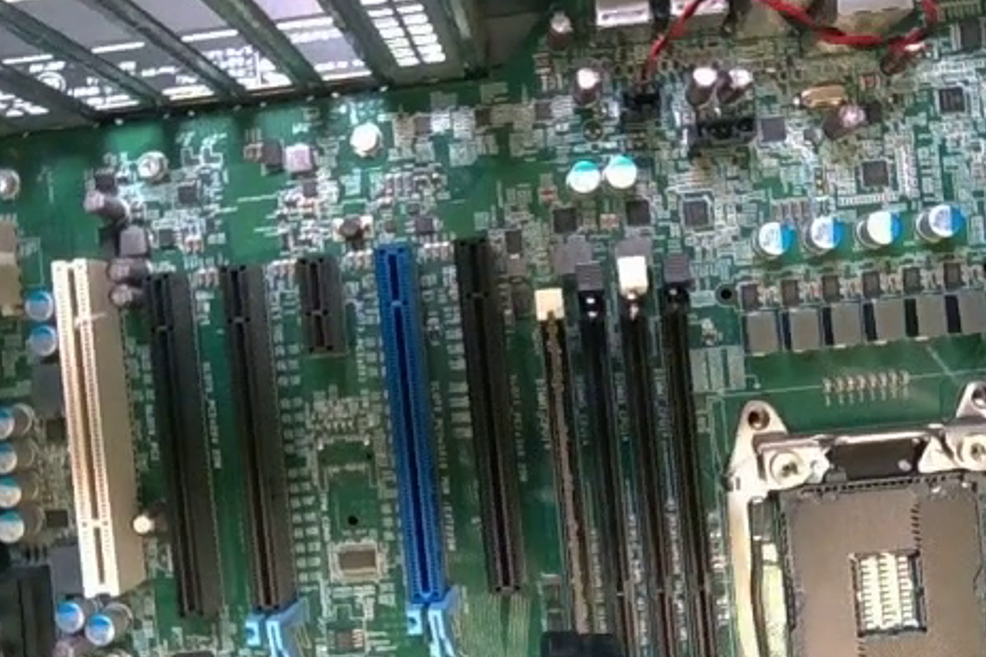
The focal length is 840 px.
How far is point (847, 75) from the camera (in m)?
0.21
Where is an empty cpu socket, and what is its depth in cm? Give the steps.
Position in the image: (887, 588)
Opposite edges: (794, 600), (980, 589)
Span in pixels = sqrt((980 - 794)^2 + (600 - 589)^2) = 186 px
Real span: about 4.7 cm
Depth = focal length * real span / span in pixels = 840 * 4.7 / 186 = 21.2 cm
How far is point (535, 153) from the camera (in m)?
0.22
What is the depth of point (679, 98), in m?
0.21
